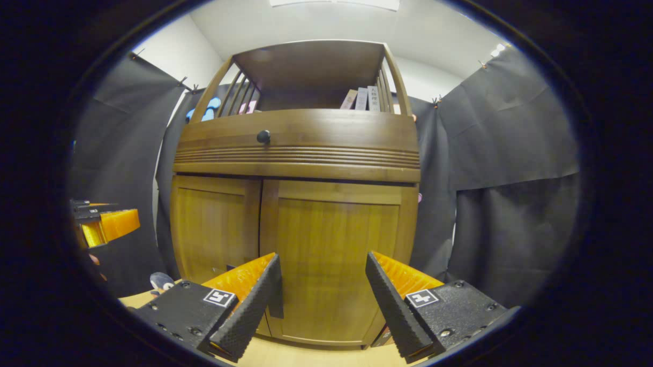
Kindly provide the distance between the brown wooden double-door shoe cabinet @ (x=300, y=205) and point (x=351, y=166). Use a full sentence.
The Euclidean distance from the brown wooden double-door shoe cabinet @ (x=300, y=205) to point (x=351, y=166) measures 11.2 centimeters.
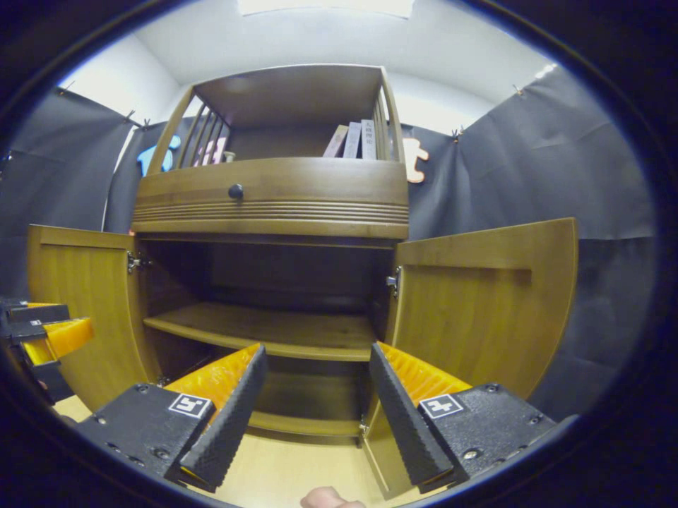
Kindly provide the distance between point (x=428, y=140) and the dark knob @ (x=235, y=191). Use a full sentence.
The Euclidean distance from point (x=428, y=140) to the dark knob @ (x=235, y=191) measures 121.4 centimeters.
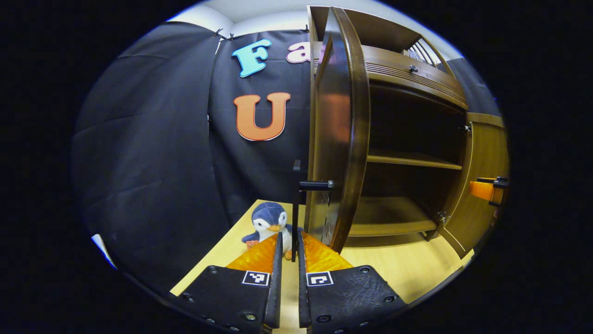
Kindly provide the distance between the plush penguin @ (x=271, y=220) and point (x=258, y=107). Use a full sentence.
The Euclidean distance from the plush penguin @ (x=271, y=220) to point (x=258, y=107) measures 58.4 centimeters.
